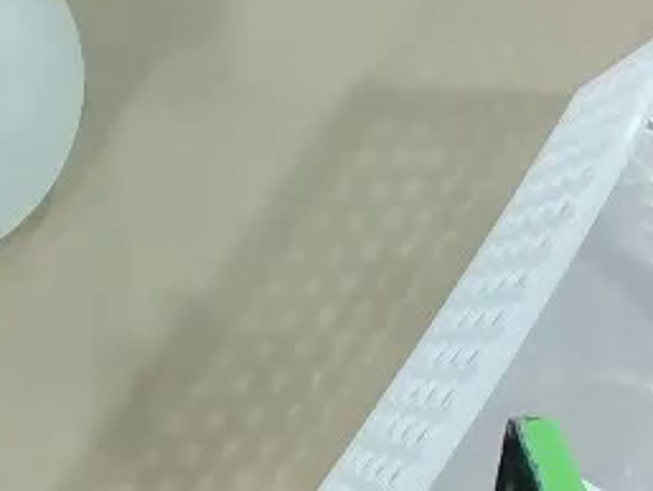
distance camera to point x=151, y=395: 261 mm
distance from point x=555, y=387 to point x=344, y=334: 77 mm
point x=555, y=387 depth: 299 mm
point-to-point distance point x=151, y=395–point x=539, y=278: 116 mm
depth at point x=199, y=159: 268 mm
